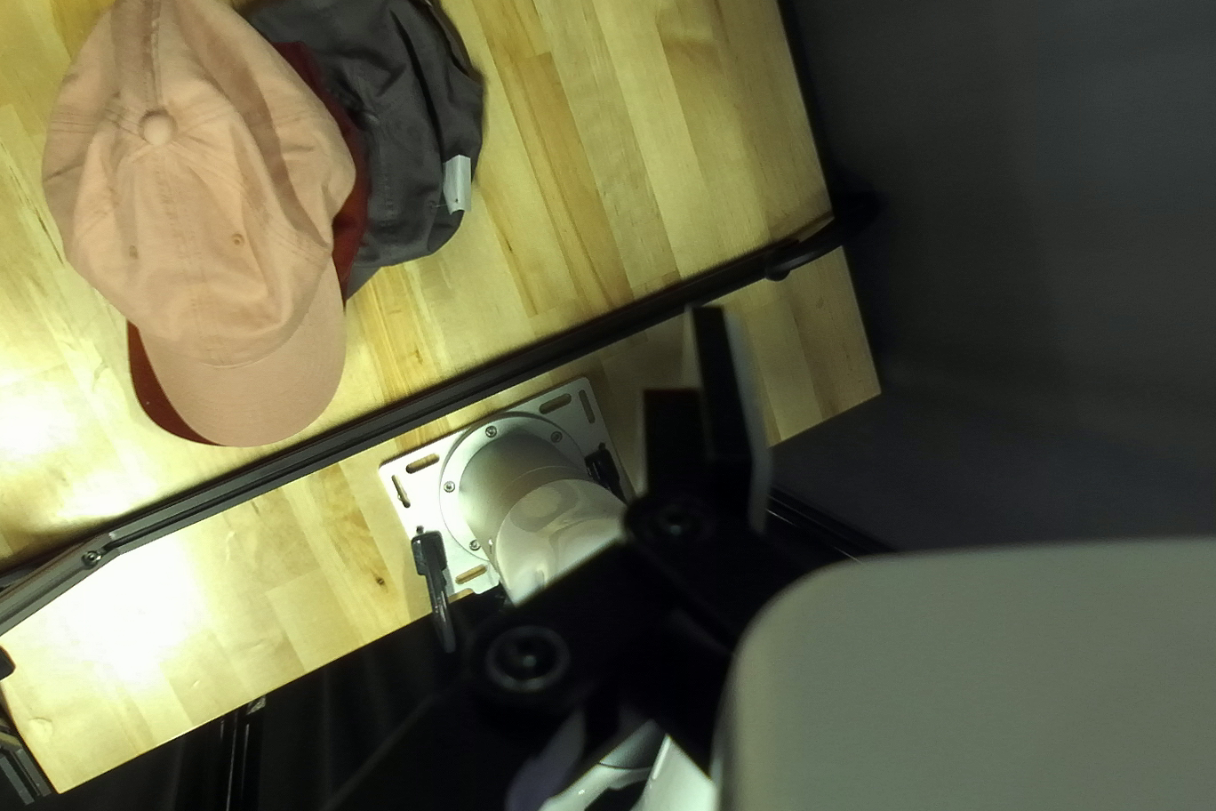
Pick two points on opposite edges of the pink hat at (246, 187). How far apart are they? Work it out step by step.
True size ≈ 16.7 cm
Edge pixels: (100, 292), (336, 124)
Apparent size = √((336 − 100)² + (292 − 124)²) = 290 px
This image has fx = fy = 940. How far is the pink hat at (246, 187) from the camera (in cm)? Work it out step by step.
Depth = focal length × true size ÷ apparent size = 940 × 16.7 ÷ 290 = 54.1 cm
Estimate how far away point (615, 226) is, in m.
0.752
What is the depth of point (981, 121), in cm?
63.1
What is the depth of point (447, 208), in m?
0.666
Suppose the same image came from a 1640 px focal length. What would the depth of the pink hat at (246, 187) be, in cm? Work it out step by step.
Depth = focal length × true size ÷ apparent size = 1640 × 16.7 ÷ 290 = 94.4 cm
